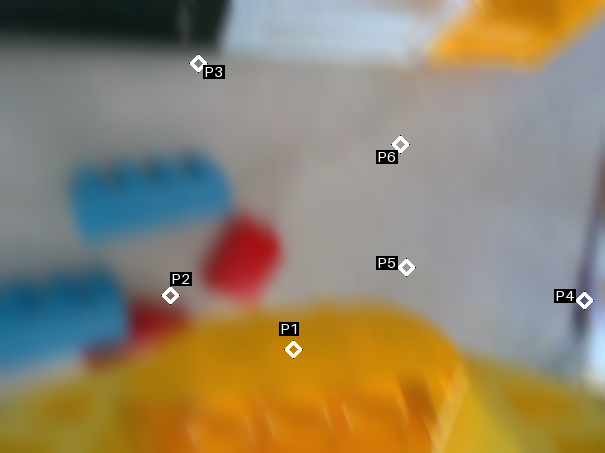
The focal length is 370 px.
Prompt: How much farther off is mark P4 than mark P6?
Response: 315 mm

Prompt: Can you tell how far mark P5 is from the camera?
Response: 300 mm

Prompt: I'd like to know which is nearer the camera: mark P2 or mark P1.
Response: Mark P1

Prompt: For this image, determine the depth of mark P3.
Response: 178 mm

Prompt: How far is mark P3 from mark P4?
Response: 667 mm

